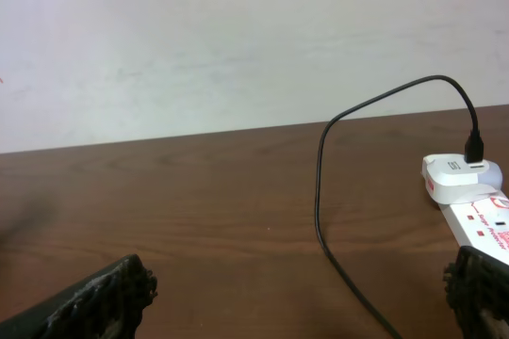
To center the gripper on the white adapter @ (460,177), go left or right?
right
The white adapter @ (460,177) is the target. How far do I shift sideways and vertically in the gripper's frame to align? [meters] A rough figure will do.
0.17 m right and 0.07 m down
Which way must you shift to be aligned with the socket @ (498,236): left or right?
right
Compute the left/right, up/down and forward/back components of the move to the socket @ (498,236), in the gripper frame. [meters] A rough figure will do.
0.19 m right, 0.10 m down and 0.15 m forward
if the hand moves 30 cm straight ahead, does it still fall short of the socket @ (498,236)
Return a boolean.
false
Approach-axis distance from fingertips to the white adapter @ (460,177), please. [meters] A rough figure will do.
0.21 m
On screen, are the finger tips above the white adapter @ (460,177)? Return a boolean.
false
